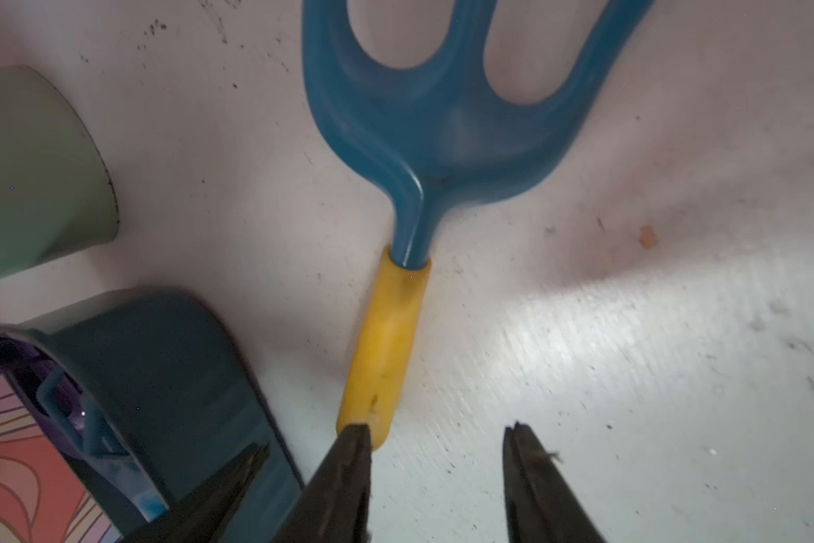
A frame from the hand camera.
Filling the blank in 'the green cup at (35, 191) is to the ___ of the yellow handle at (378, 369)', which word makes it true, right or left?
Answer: left
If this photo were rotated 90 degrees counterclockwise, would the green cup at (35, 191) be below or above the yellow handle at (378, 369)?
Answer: below
